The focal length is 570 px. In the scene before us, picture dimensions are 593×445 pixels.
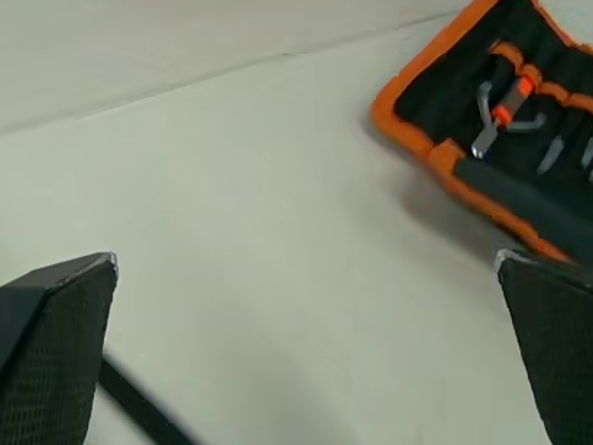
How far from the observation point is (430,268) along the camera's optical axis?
0.210m

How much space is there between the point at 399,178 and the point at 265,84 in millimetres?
82

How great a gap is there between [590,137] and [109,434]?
253 millimetres

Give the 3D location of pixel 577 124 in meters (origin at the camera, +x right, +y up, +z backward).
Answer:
(0.138, 0.048, -0.289)

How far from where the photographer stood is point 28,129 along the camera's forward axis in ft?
0.743

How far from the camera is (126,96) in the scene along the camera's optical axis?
0.823 ft

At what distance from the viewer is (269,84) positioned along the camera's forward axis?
27.3 centimetres

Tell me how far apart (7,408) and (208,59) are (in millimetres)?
243

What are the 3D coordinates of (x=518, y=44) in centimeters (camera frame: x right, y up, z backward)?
(12.0, 9.7, -31.5)

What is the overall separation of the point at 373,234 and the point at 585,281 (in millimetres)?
136

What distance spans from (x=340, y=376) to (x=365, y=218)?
0.224 ft

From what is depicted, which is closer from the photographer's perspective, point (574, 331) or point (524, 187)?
point (574, 331)

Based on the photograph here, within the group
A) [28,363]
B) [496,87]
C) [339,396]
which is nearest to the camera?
[28,363]

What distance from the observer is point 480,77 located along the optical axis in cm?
29.2

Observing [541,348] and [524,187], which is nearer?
[541,348]

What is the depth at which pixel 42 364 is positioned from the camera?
0.068m

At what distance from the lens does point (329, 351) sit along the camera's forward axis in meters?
0.179

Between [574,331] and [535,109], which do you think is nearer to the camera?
[574,331]

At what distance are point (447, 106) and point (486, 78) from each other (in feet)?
0.114

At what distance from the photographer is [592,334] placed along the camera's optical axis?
0.252 feet

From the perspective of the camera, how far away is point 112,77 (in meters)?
0.259

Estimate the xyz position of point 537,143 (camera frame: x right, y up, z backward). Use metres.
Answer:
(0.113, 0.037, -0.274)

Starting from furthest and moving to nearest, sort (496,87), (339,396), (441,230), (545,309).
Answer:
(496,87), (441,230), (339,396), (545,309)
